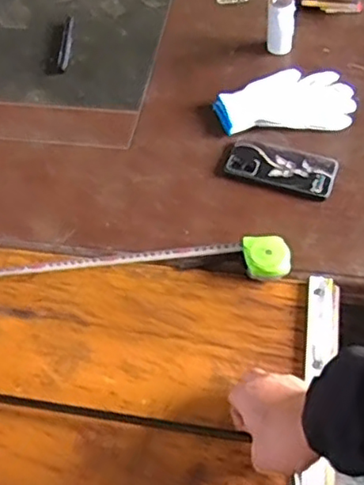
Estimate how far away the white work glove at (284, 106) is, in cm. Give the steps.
Endpoints: (212, 105), (356, 99)
Actual size ≈ 23.2 cm
Size in pixels = √((356 - 212)² + (105 - 99)²) = 144 px
Focal length ≈ 620 px
Distance from the camera = focal length · actual size / size in pixels = 620 · 23.2 / 144 = 99.9 cm
